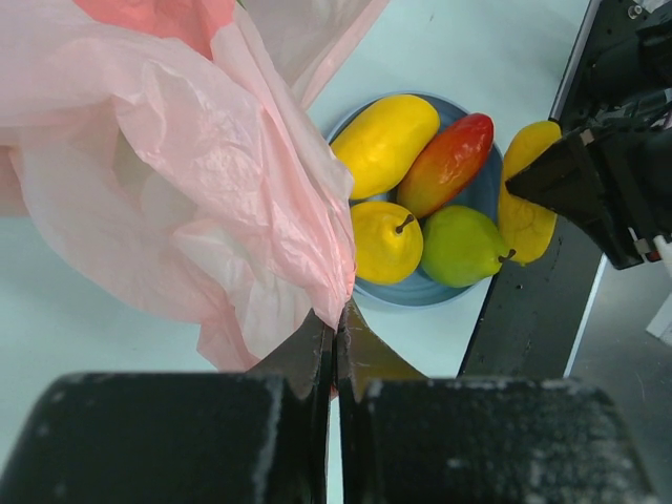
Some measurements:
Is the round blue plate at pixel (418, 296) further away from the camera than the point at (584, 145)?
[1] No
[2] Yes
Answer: 2
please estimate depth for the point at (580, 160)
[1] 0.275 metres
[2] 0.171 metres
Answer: 1
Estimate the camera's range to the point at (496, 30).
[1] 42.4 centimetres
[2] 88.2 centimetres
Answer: 1
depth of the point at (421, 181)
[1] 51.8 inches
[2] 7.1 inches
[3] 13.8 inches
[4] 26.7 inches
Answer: 3
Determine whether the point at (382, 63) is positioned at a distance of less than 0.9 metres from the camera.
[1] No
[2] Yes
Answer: 2
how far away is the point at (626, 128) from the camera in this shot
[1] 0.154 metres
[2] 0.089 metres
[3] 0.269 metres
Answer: 3
